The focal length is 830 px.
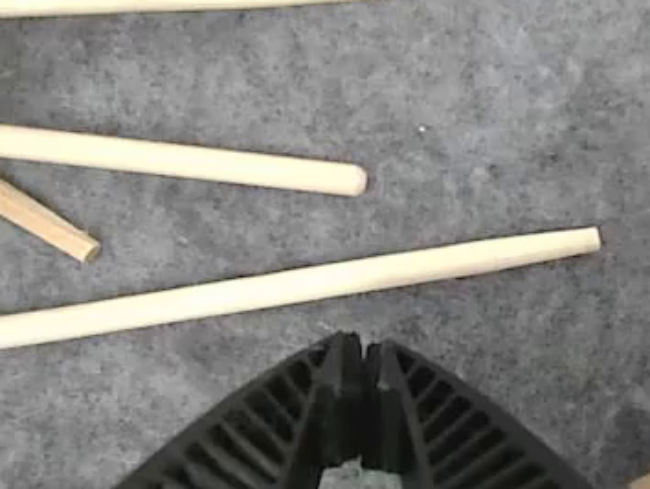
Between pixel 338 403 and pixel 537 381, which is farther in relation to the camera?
pixel 537 381

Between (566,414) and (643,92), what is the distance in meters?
0.059

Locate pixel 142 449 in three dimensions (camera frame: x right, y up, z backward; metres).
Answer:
(-0.031, -0.035, -0.148)

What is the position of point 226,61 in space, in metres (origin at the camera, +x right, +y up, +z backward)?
(-0.018, 0.034, -0.156)

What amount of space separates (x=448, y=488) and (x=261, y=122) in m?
0.081

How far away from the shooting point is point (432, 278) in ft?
0.470

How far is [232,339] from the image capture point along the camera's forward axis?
0.148 m

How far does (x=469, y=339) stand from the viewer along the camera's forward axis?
5.58 inches

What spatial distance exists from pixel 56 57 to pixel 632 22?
0.106 meters

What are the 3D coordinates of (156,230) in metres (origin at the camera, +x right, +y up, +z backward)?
(-0.030, 0.003, -0.153)

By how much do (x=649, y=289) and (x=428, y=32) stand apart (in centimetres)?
6.1

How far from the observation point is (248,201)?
0.151 meters

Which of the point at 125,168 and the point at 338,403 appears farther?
the point at 125,168

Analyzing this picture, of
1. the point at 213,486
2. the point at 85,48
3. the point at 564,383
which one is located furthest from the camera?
the point at 85,48

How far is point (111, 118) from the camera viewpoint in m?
0.157

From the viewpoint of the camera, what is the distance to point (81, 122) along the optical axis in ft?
0.519

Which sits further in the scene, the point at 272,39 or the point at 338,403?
the point at 272,39

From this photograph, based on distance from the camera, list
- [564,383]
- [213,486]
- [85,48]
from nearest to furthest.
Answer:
[213,486]
[564,383]
[85,48]

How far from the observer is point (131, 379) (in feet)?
0.492

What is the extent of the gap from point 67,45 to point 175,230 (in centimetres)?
4.1

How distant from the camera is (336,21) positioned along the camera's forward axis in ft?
0.504

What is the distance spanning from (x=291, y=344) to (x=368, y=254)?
2.1 centimetres

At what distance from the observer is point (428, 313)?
0.143 m
